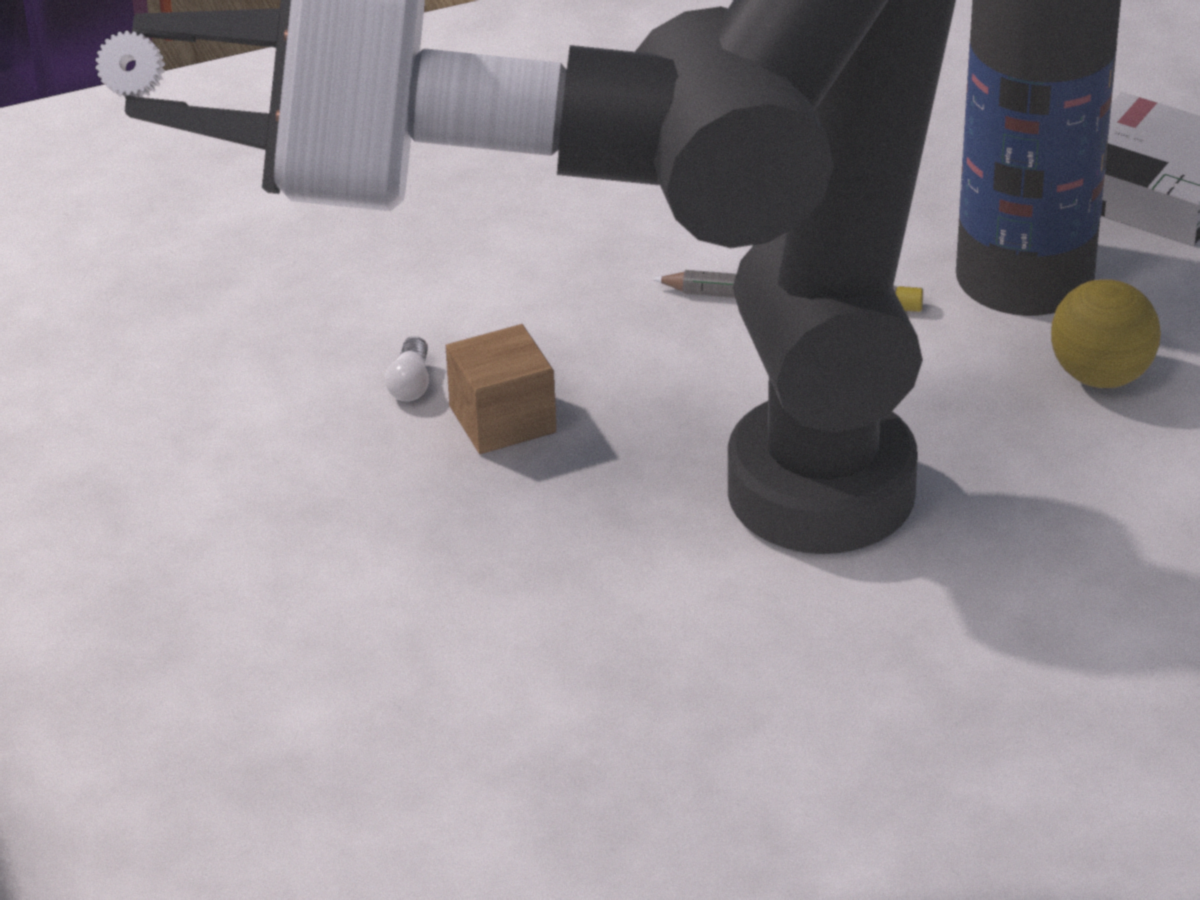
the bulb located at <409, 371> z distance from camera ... 1.69 metres.
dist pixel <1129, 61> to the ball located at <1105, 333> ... 0.33 metres.
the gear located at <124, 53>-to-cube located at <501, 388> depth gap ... 0.27 metres.
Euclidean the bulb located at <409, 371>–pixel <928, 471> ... 0.27 metres.
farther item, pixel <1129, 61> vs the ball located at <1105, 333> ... Pixel <1129, 61>.
